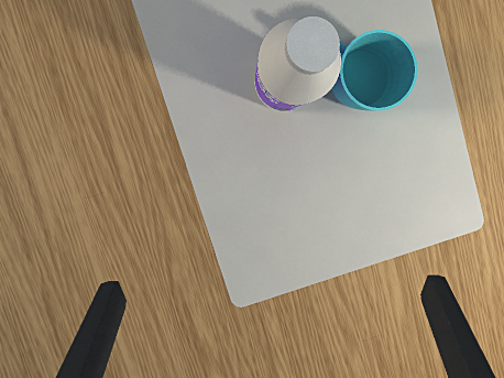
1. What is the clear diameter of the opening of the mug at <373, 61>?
~2.6 inches
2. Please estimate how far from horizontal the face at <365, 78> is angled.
~0 degrees
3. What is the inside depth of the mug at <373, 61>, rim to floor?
~2.3 inches
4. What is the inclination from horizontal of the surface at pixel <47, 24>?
~0 degrees
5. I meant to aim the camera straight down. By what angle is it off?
~9 degrees
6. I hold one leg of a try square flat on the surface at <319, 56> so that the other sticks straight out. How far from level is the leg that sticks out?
~90 degrees
